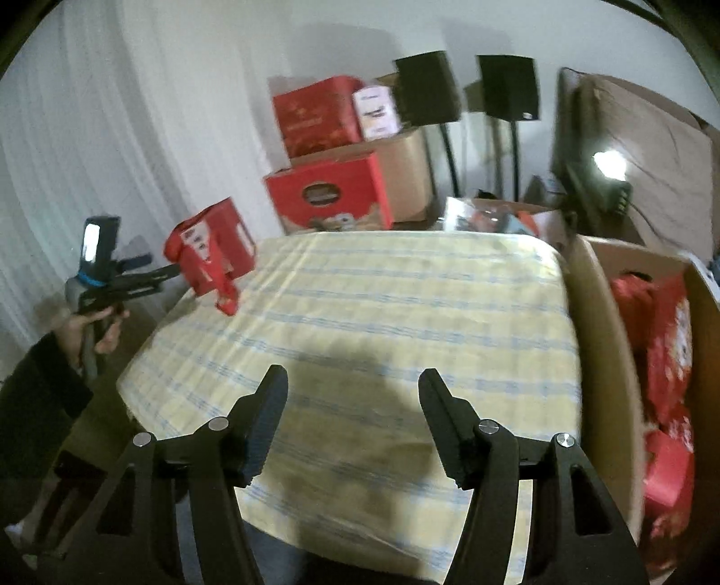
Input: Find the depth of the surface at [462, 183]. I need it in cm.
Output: 100.3
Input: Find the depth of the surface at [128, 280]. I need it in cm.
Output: 26.1
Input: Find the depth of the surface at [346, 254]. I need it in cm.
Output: 40.6
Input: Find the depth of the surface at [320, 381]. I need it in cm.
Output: 24.8
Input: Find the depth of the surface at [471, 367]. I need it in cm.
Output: 21.8
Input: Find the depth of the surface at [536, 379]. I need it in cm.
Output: 18.8
